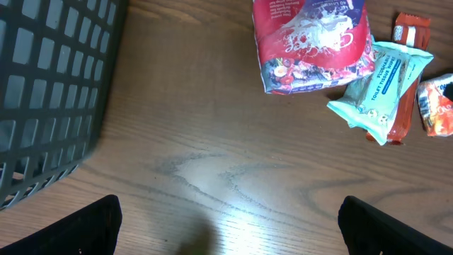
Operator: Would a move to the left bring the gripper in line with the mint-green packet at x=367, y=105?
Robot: no
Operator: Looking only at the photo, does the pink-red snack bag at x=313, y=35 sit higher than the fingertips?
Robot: Yes.
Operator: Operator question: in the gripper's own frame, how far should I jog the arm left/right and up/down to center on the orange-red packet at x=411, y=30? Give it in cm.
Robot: The alignment correction needed for the orange-red packet at x=411, y=30 in the gripper's own frame is 24.0cm right and 5.5cm up.
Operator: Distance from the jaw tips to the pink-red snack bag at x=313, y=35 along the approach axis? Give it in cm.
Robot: About 21.1cm.
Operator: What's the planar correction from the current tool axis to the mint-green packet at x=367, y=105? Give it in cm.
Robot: The in-plane displacement from the gripper axis to the mint-green packet at x=367, y=105 amounts to 17.0cm right and 2.7cm down.
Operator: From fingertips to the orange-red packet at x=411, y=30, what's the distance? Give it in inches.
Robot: About 13.9in straight-line.
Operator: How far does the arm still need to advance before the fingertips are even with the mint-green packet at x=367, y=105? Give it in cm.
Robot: 19.3cm in the pointing direction.
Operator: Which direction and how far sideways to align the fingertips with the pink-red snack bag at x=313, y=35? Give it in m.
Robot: 0.098m right to line up with the pink-red snack bag at x=313, y=35.
